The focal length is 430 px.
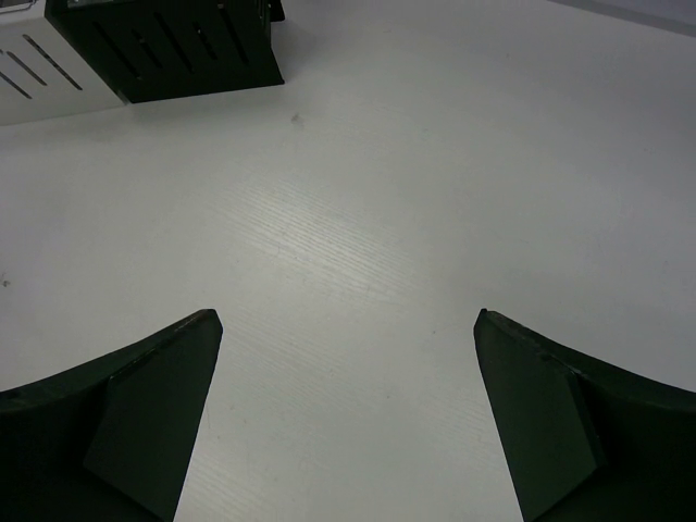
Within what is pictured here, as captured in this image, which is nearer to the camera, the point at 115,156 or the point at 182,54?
the point at 182,54

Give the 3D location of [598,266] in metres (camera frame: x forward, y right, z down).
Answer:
(0.377, 0.226, 0.007)

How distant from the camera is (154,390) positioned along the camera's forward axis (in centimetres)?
10.1

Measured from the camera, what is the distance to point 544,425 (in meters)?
0.10

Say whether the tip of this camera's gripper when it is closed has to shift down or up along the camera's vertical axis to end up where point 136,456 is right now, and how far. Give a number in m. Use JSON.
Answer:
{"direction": "down", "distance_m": 0.022}

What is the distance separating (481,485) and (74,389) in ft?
1.10

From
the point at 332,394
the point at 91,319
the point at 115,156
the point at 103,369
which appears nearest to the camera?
the point at 103,369

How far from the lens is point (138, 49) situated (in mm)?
428

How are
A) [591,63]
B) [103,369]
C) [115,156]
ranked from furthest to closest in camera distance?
1. [115,156]
2. [591,63]
3. [103,369]

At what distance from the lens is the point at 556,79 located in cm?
44.7

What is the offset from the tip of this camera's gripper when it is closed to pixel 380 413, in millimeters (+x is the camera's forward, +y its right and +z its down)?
(210, 30, 109)

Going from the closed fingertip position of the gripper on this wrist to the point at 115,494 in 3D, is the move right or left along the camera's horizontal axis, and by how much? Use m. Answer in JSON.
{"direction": "left", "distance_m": 0.046}

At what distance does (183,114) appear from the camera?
492 millimetres

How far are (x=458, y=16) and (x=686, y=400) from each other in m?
0.53

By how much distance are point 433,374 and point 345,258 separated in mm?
132

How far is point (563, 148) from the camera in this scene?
42.0 centimetres

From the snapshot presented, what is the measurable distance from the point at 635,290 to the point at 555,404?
0.34 meters

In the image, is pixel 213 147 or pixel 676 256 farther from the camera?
pixel 213 147

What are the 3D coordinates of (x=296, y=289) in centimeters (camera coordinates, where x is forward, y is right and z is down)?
(40.5, -4.5, 2.9)

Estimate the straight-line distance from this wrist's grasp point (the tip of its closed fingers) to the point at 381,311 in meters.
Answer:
0.24

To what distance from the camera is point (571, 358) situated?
96 mm

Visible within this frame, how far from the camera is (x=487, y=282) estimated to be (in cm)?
38.5

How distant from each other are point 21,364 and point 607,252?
0.56 meters

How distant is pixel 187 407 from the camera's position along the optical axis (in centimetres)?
12.1

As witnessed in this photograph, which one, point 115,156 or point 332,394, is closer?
point 332,394

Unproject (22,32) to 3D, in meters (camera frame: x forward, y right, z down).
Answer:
(0.401, -0.304, -0.215)

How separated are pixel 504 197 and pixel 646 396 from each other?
0.36 meters
